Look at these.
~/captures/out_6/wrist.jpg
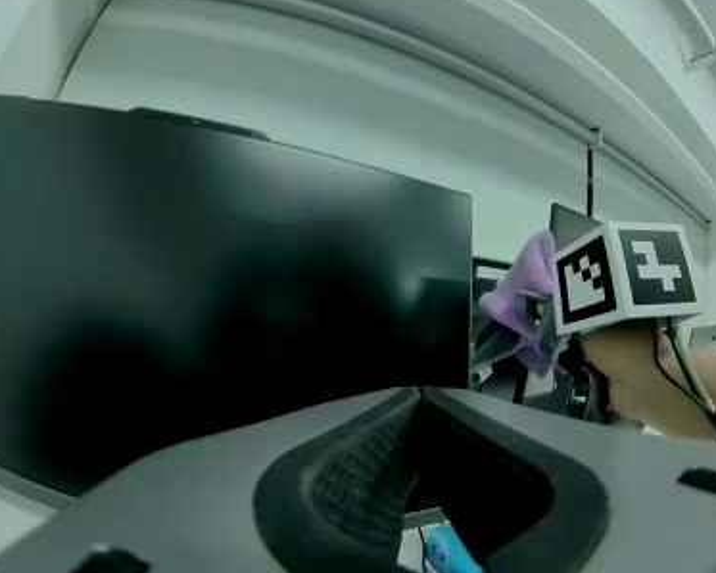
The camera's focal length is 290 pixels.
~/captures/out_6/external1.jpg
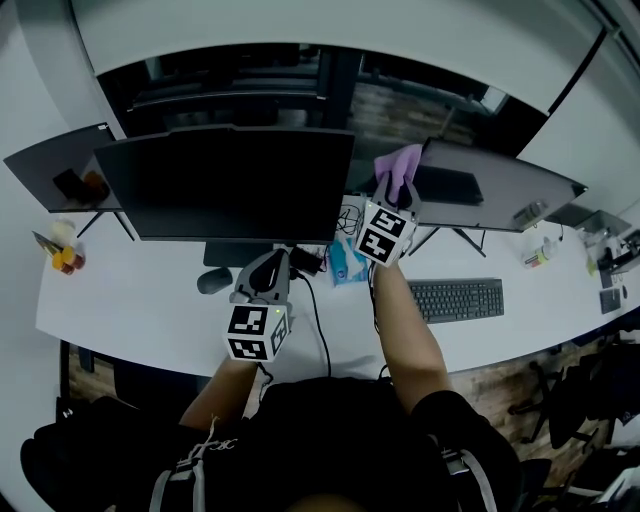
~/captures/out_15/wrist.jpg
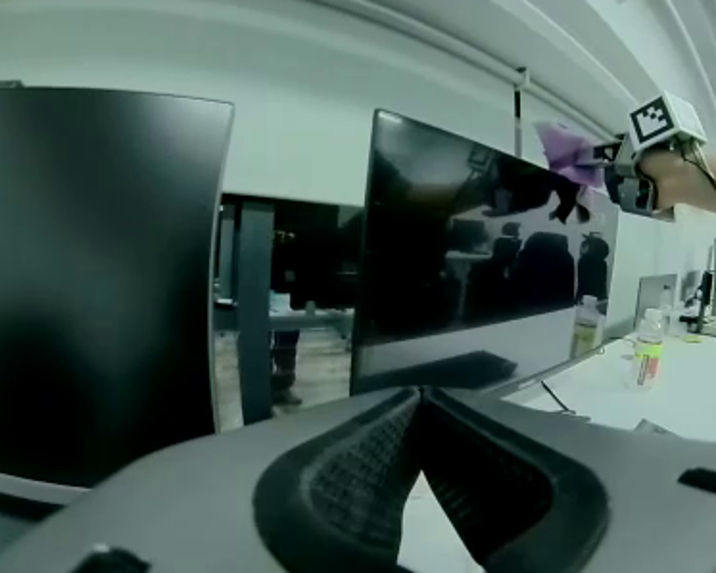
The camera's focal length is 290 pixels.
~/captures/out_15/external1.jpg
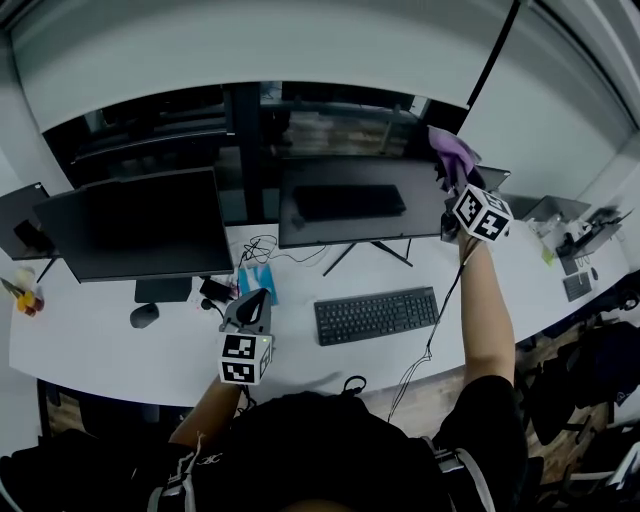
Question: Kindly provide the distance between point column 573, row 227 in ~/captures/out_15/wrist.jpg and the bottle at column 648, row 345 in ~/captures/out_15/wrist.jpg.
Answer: 427 mm

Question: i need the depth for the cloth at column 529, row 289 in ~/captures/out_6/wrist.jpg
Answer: 292 mm

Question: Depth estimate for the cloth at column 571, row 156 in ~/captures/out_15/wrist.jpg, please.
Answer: 357 mm

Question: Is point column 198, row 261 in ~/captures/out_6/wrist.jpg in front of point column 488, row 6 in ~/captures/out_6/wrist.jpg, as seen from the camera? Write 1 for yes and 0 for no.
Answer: 1

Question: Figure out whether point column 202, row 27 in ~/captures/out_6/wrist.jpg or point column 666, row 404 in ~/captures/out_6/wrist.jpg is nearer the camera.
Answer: point column 666, row 404 in ~/captures/out_6/wrist.jpg

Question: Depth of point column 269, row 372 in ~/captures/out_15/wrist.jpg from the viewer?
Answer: 739 mm

